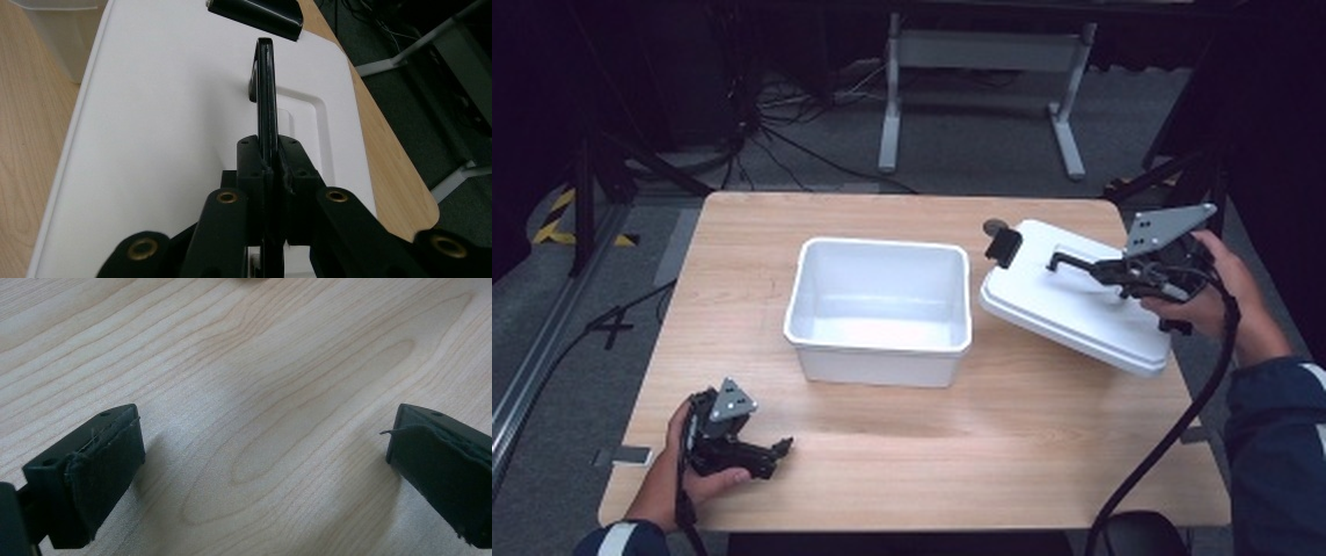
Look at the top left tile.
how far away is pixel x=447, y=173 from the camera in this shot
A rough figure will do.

roughly 132 cm

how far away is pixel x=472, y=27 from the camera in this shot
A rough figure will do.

roughly 116 cm

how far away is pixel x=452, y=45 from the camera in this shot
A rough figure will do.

roughly 120 cm

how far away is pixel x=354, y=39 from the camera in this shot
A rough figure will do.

roughly 141 cm

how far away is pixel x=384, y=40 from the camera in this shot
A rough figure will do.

roughly 151 cm

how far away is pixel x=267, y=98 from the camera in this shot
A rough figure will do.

roughly 11 cm

